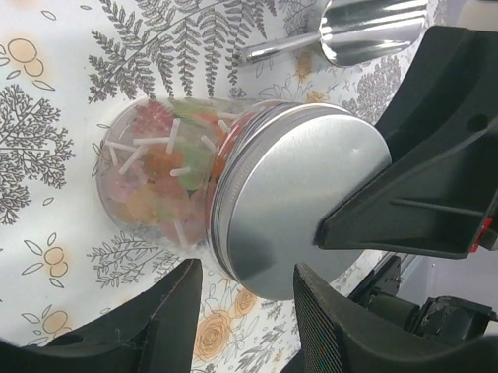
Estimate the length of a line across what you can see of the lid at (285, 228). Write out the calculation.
True size ≈ 8.2 cm
Edges: (263, 296), (327, 106)
Size in the image = √((327 - 263)² + (296 - 106)²) = 200 px
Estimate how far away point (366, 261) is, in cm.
49.7
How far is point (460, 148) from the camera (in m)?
0.160
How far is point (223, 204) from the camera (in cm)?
14.4
